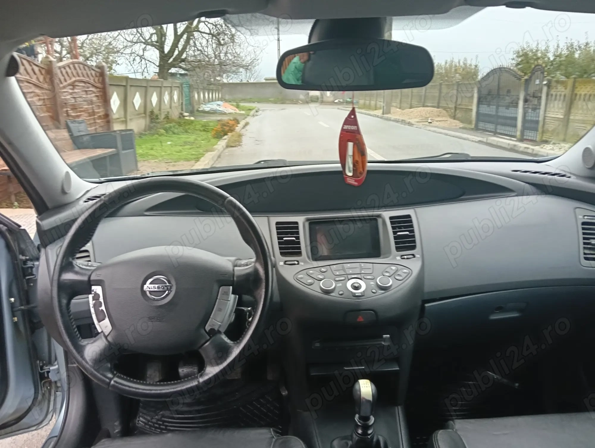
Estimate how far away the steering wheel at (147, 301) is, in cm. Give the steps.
Edge pixels: (155, 177), (155, 399)
Real size ≈ 40.1 cm
Size in the image = 399 − 177 = 222 px
Focal length ≈ 470 px
Depth = focal length × real size ÷ size in the image = 470 × 40.1 ÷ 222 = 84.9 cm
